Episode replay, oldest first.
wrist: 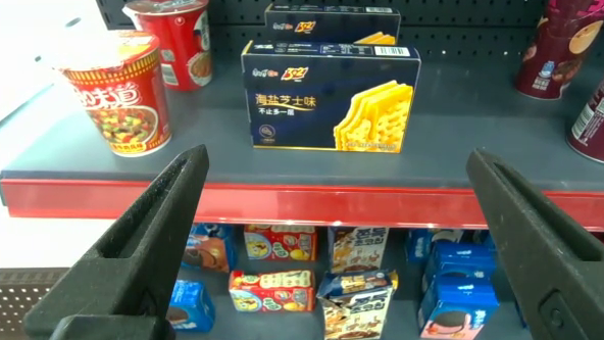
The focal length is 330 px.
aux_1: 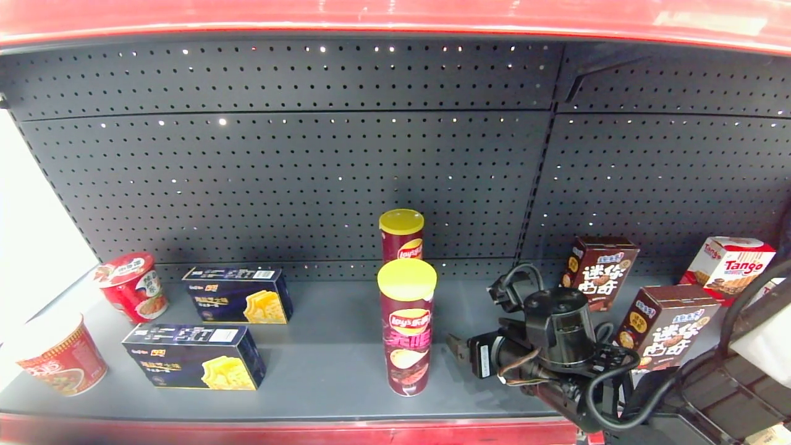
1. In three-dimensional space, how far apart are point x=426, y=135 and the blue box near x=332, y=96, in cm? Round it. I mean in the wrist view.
13
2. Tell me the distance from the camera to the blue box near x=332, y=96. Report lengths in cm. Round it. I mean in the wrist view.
30
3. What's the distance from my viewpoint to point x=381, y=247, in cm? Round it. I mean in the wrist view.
63
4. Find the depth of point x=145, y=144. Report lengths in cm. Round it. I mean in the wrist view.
34
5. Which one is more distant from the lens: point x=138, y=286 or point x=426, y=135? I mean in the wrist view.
point x=426, y=135
